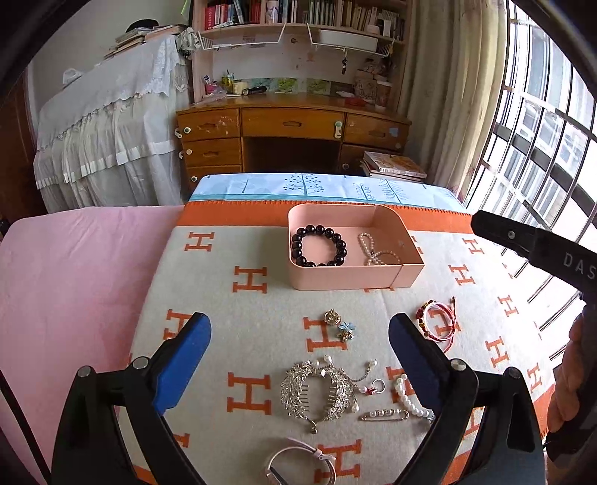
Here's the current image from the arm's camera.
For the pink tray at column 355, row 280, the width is 18.2 cm.
